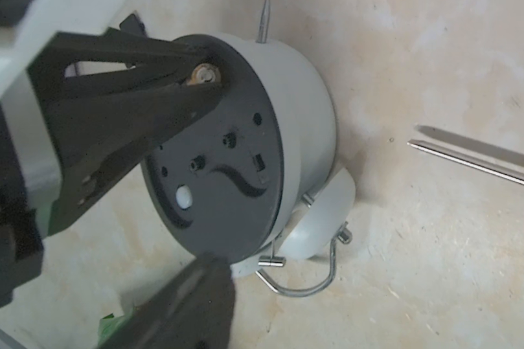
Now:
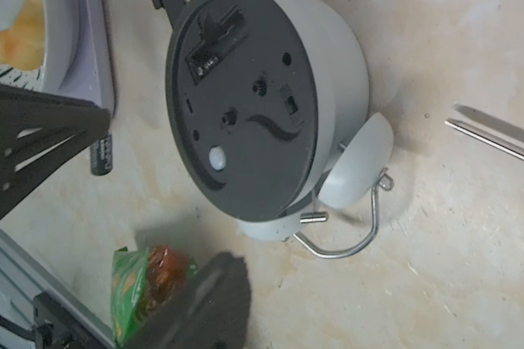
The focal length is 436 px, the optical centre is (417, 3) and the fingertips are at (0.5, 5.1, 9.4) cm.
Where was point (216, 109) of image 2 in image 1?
[185, 152]
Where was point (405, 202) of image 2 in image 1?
[380, 228]
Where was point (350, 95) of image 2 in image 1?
[315, 130]
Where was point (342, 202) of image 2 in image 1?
[307, 253]
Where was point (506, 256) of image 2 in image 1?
[477, 267]
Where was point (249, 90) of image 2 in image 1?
[219, 141]
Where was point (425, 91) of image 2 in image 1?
[387, 117]
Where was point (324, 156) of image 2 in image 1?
[291, 200]
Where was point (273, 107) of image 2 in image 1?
[241, 160]
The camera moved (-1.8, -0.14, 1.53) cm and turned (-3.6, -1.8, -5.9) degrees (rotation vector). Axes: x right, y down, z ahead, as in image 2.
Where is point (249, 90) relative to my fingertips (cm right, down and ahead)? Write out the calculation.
Match in image 1: (219, 141)
Lens distortion: small
Without the rotation = (219, 141) rotated by (3.6, 1.8, 5.9) degrees = (227, 90)
Parallax in x = 227 - 249 = -22 px
Pixels from centre = 227 - 417 = -190 px
Depth = (focal length × move right - pixels from centre × move ahead) / parallax = (436 × (-1.8) - (-190) × 1.53) / (-22) = (-784.8 - (-290.7)) / (-22) = -494.1 / (-22) = 22.5 cm
Right of the camera ≈ -8.6 cm
Down from the camera ≈ 4.2 cm
Offset = (right, down, depth) - fingertips = (-8.6, 4.2, 22.5) - (0.5, 5.1, 9.4) = (-9.1, -0.9, 13.1) cm
If I closed now, would that point be between the fingertips? no
